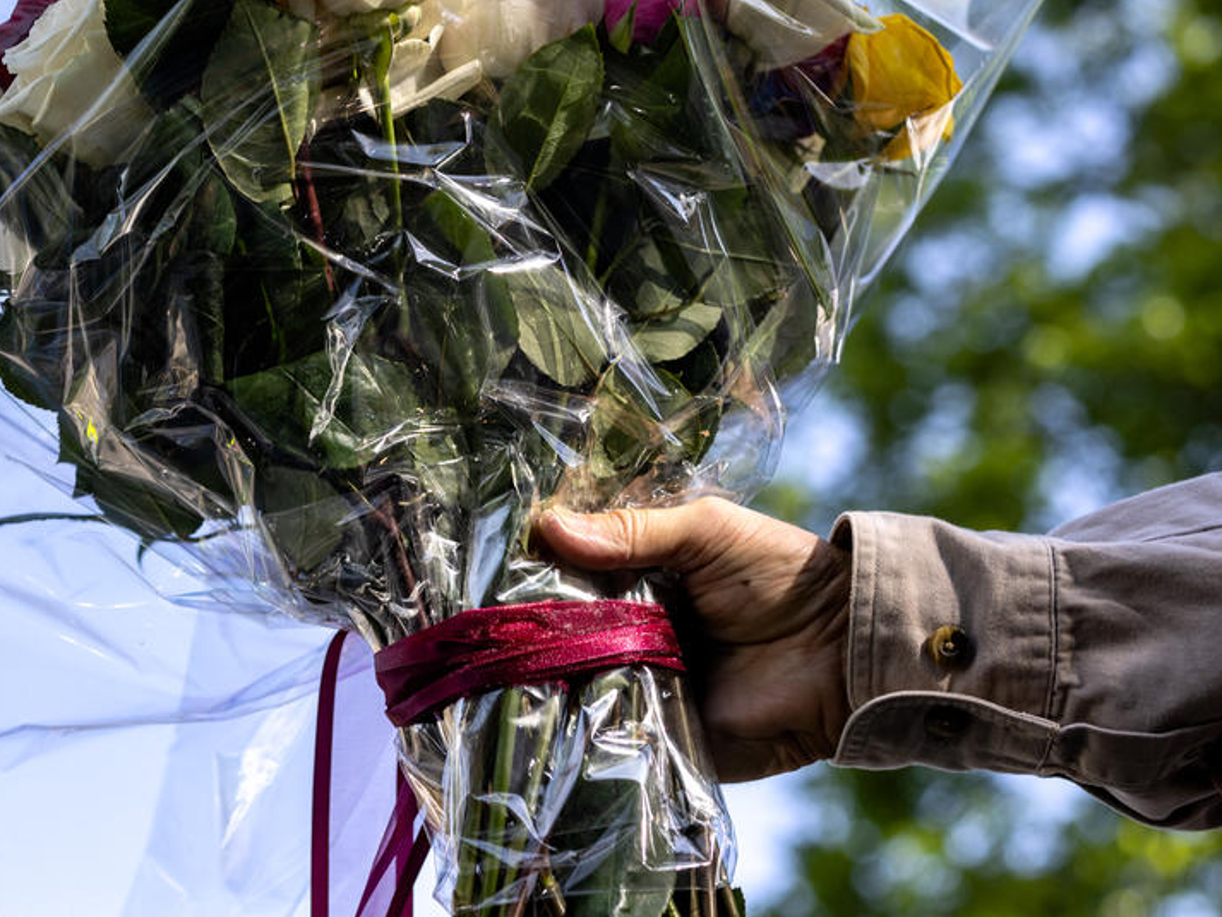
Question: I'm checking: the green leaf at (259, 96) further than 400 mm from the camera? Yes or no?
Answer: yes

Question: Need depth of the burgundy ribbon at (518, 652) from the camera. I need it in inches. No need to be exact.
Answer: 32 in, roughly.

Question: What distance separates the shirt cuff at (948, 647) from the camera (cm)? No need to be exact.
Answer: The depth is 91 cm.

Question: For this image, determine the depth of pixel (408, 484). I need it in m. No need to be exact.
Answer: About 0.82 m.

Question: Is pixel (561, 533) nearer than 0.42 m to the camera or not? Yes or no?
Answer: no

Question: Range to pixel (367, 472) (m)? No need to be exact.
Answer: Around 0.81 m.

